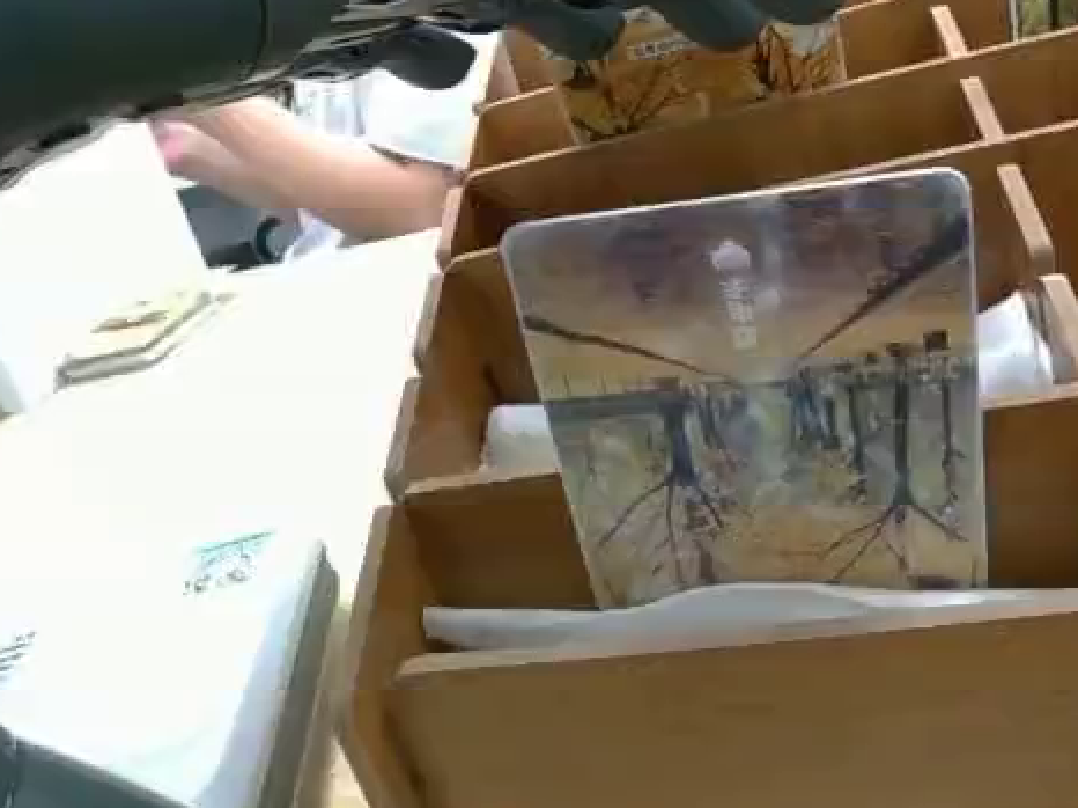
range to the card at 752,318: 11.0 cm
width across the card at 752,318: 4.9 cm
